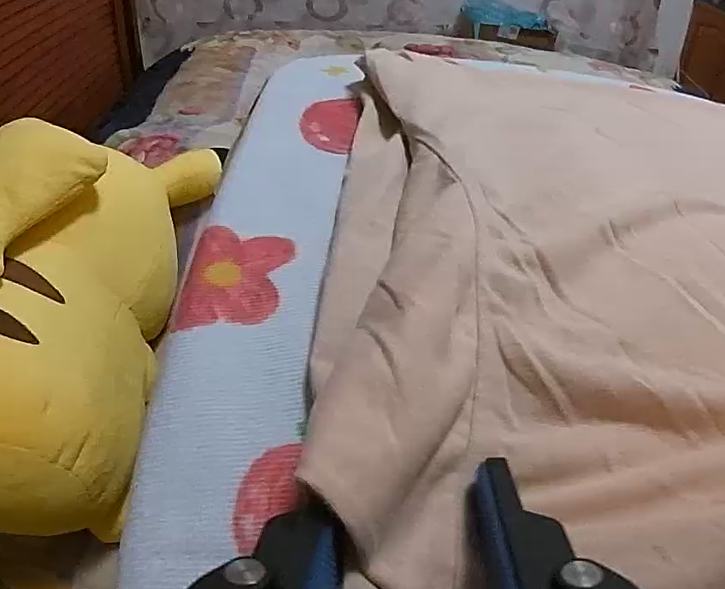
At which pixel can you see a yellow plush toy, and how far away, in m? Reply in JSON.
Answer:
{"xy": [26, 355], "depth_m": 0.290}

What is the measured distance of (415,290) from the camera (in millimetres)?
142

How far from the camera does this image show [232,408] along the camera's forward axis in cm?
14.2

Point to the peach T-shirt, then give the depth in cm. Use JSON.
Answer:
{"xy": [641, 303], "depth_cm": 15.1}

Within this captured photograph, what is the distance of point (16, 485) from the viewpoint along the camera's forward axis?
0.253 m

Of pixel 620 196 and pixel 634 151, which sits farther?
pixel 634 151

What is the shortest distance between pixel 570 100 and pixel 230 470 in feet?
0.886

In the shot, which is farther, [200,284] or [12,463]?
[12,463]

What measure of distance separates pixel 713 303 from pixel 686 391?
2.07 inches

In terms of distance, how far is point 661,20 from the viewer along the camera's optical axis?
1.796m

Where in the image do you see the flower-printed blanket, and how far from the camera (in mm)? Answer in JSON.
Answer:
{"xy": [231, 355], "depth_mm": 157}

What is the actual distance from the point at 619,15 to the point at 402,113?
7.062ft

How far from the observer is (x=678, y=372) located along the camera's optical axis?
12.9cm

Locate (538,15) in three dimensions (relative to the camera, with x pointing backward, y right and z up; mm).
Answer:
(-1818, 664, 1129)

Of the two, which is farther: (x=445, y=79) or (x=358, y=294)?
(x=445, y=79)

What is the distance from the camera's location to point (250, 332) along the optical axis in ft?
0.536

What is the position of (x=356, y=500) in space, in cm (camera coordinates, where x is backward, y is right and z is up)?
(-9.7, -0.2, -3.9)

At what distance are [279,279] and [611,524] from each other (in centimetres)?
13.0

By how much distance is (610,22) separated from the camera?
71.29 inches

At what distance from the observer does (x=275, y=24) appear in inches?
74.97
